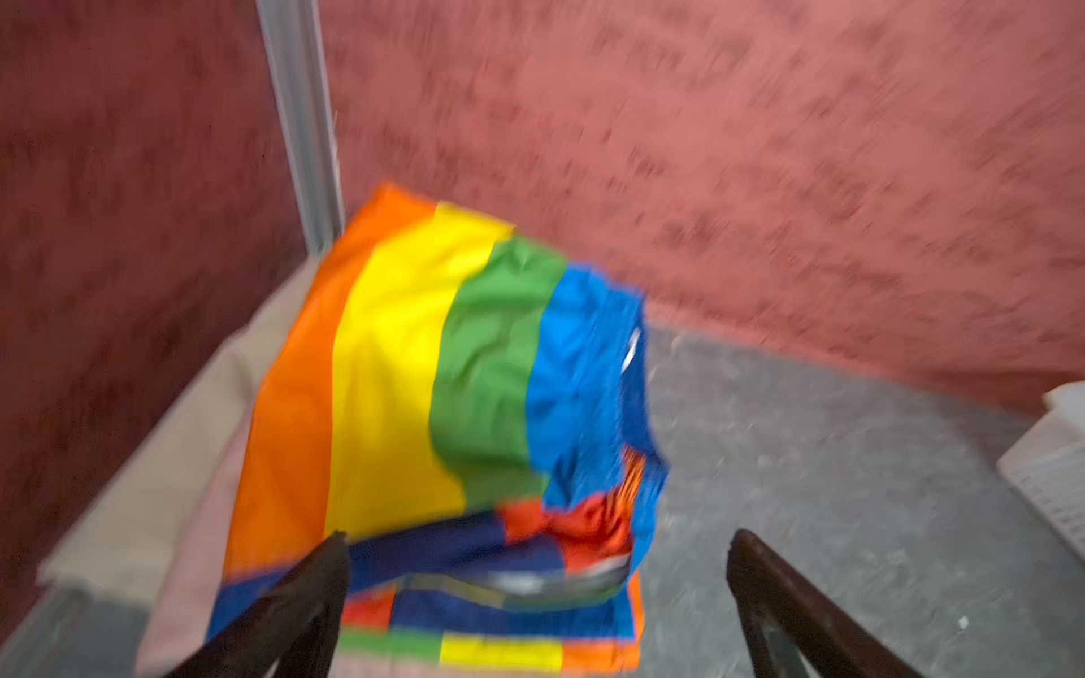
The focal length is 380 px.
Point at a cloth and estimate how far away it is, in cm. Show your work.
Position in the image: (450, 434)
Edge pixels: (254, 404), (665, 466)
Size in the image = sqrt((665 - 254)^2 + (466 - 404)^2) = 416 px
True size: about 25.1 cm
Distance = focal length * true size / size in the image = 380 * 25.1 / 416 = 22.9 cm
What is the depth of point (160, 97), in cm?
25.3
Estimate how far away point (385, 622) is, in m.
0.202
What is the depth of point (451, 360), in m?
0.258
